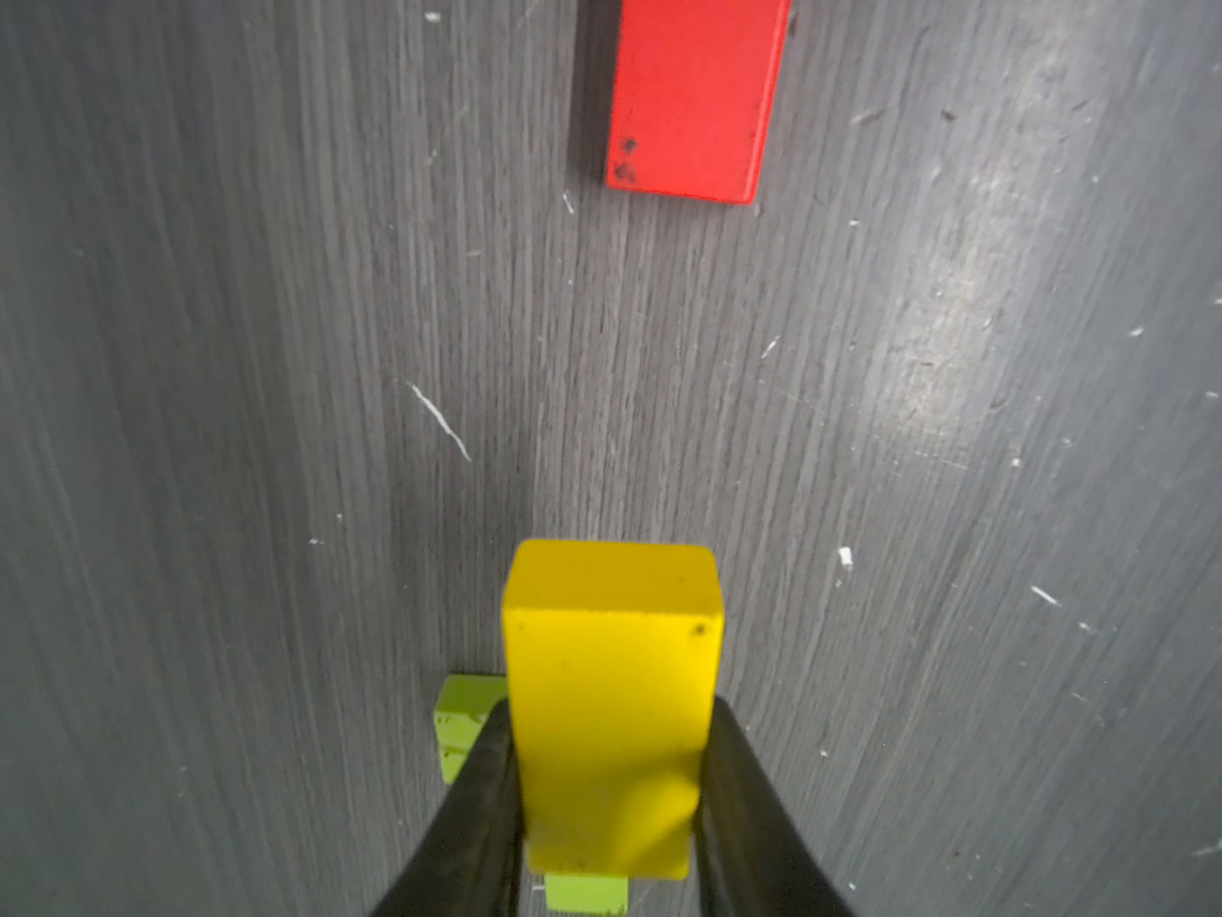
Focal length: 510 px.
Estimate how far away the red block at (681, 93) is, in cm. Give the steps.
Actual size ≈ 2.9 cm
Endpoints: (614, 87), (773, 103)
Size in the image = √((773 − 614)² + (103 − 87)²) = 160 px
Distance = focal length × actual size ÷ size in the image = 510 × 2.9 ÷ 160 = 9.2 cm
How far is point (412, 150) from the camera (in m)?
0.112
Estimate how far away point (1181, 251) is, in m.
0.111
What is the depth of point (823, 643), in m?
0.154
